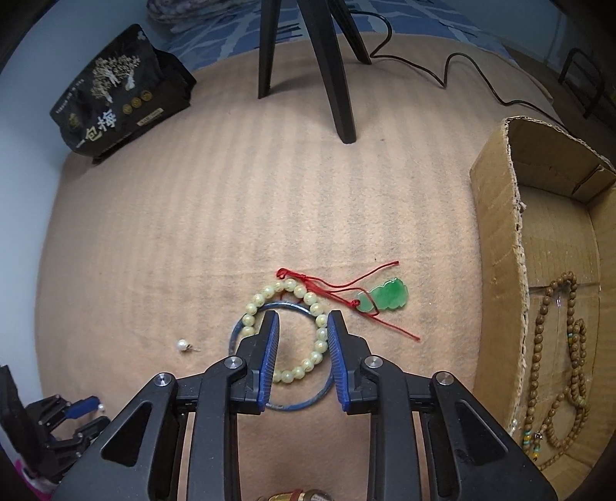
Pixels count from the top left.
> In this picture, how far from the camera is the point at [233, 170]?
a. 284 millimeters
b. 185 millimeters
b
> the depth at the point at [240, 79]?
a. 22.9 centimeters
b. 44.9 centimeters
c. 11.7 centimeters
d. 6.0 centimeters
a
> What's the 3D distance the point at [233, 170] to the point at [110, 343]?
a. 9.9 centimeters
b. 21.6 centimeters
b
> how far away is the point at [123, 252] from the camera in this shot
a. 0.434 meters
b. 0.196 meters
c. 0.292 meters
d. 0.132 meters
b
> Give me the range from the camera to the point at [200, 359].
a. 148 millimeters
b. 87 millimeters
a
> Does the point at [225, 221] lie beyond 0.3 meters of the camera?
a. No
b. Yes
a
